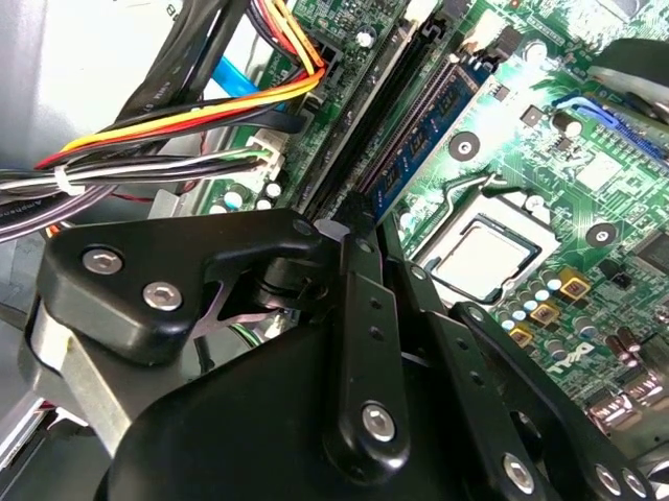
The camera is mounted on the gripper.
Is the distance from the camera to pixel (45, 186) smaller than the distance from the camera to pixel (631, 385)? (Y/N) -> Y
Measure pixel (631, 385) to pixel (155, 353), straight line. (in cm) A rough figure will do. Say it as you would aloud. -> twenty-five centimetres
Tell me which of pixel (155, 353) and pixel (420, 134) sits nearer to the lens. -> pixel (155, 353)
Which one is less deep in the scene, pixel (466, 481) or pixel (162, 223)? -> pixel (466, 481)
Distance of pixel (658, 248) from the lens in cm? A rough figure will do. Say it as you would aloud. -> eighteen centimetres
